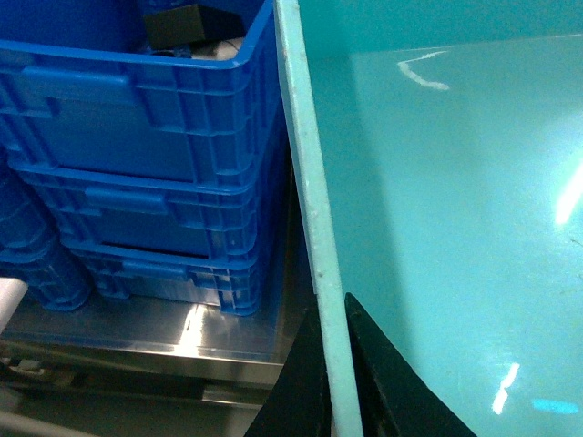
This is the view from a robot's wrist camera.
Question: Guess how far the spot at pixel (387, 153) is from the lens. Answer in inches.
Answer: ~7.1 in.

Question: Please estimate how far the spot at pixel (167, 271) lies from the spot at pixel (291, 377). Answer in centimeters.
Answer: ~57.2 cm.

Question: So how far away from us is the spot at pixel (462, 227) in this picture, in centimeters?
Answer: ~16.3 cm.

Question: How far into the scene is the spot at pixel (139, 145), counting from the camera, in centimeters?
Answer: ~40.5 cm.

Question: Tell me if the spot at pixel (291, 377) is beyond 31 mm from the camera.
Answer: Yep.

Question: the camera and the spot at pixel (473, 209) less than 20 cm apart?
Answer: Yep.

